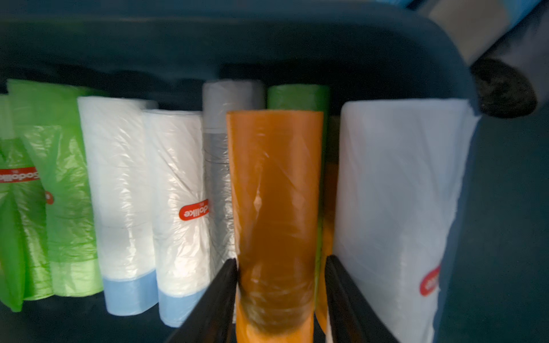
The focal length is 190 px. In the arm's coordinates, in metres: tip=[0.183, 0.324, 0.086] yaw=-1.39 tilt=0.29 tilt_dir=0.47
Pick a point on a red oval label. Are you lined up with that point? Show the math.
Red oval label: at (193, 211)
Going straight down, the gripper lands at: (283, 275)
Offset right in the picture ~ -0.062 m
Offset up in the picture ~ 0.014 m
Picture right, in the arm's axes = (cos(yaw), sin(yaw)) = (cos(-1.39), sin(-1.39)) = (0.180, -0.984)
Picture up, in the arm's axes = (-sin(yaw), cos(yaw)) = (0.984, 0.180)
Move = offset right * picture right + offset up * picture up = -0.062 * (0.180, -0.984) + 0.014 * (0.984, 0.180) = (0.003, 0.064) m
Target = tip + move = (0.183, 0.324) + (0.003, 0.064) = (0.186, 0.388) m
Distance to move = sqrt(0.003**2 + 0.064**2) = 0.064 m
Lined up (within 0.02 m)? 0.064 >= 0.02, so no
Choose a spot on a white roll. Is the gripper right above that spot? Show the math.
White roll: at (405, 141)
Going straight down, the gripper lands at: (283, 275)
Offset right in the picture ~ 0.042 m
Offset up in the picture ~ 0.062 m
Picture right, in the arm's axes = (cos(yaw), sin(yaw)) = (cos(-1.39), sin(-1.39)) = (0.180, -0.984)
Picture up, in the arm's axes = (-sin(yaw), cos(yaw)) = (0.984, 0.180)
Move = offset right * picture right + offset up * picture up = 0.042 * (0.180, -0.984) + 0.062 * (0.984, 0.180) = (0.069, -0.030) m
Target = tip + move = (0.183, 0.324) + (0.069, -0.030) = (0.252, 0.294) m
Distance to move = sqrt(0.069**2 + (-0.030)**2) = 0.075 m
Lined up (within 0.02 m)? 0.075 >= 0.02, so no
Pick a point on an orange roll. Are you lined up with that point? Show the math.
Orange roll: at (275, 139)
Going straight down, the gripper lands at: (283, 275)
Offset right in the picture ~ -0.004 m
Offset up in the picture ~ 0.063 m
Picture right, in the arm's axes = (cos(yaw), sin(yaw)) = (cos(-1.39), sin(-1.39)) = (0.180, -0.984)
Picture up, in the arm's axes = (-sin(yaw), cos(yaw)) = (0.984, 0.180)
Move = offset right * picture right + offset up * picture up = -0.004 * (0.180, -0.984) + 0.063 * (0.984, 0.180) = (0.061, 0.015) m
Target = tip + move = (0.183, 0.324) + (0.061, 0.015) = (0.244, 0.339) m
Distance to move = sqrt(0.061**2 + 0.015**2) = 0.063 m
Lined up (within 0.02 m)? 0.063 >= 0.02, so no
